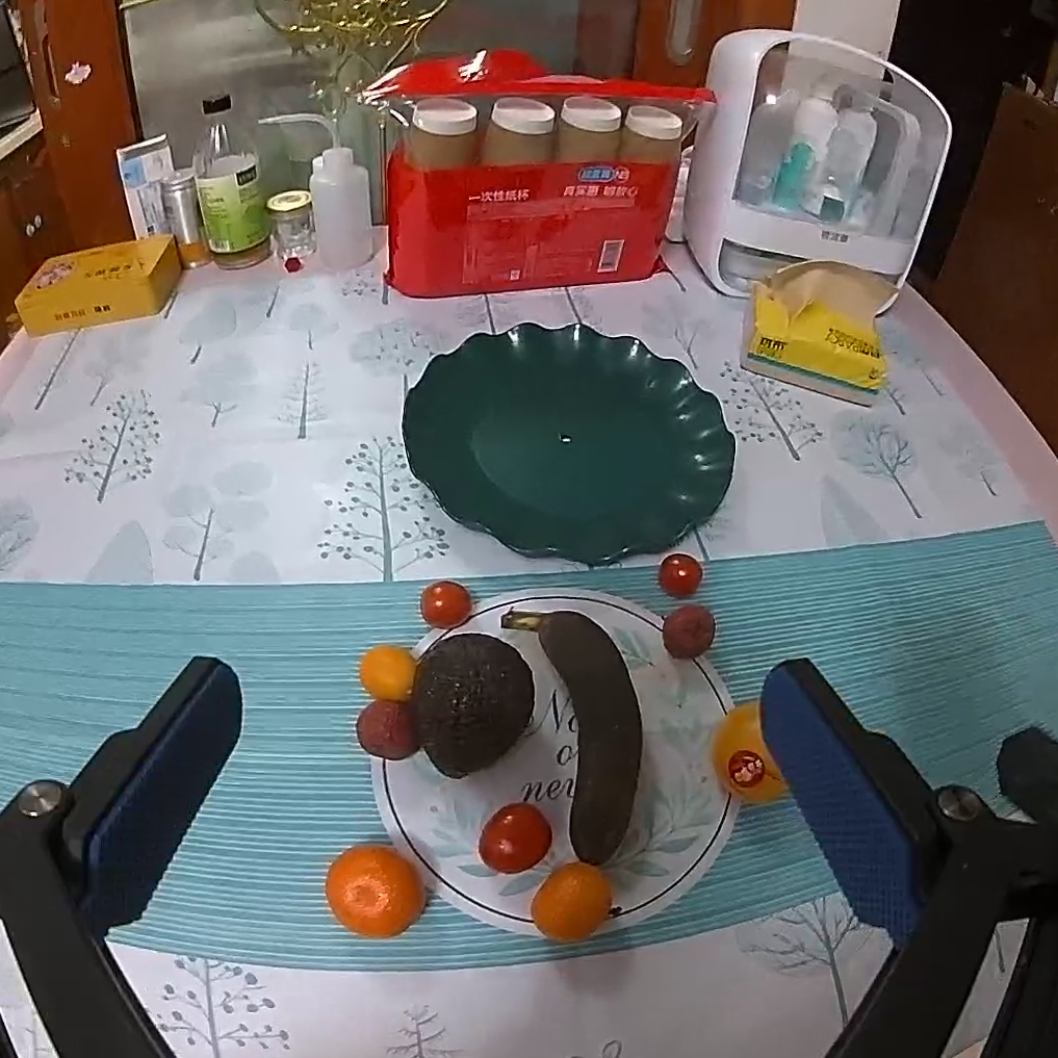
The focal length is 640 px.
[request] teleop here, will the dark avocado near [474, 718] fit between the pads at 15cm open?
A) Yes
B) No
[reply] A)
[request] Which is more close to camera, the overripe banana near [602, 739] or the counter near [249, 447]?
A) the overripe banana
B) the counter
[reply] A)
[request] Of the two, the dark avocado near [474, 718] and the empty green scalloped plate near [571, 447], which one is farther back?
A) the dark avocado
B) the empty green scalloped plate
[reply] B)
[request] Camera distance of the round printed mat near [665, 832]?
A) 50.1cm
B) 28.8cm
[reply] B)
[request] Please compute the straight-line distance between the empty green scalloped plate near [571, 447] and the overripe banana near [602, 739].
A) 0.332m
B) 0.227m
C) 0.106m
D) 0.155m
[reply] B)
